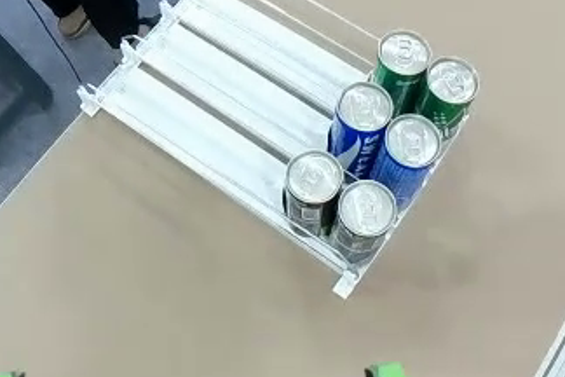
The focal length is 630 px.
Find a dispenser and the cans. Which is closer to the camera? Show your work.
Dispenser: at (213, 82), depth ≈ 73.2 cm
Cans: at (377, 135), depth ≈ 54.9 cm
Depths: 54.9 < 73.2
Answer: cans
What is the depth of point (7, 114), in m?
1.724
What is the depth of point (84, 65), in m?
1.819
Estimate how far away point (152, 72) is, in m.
0.751
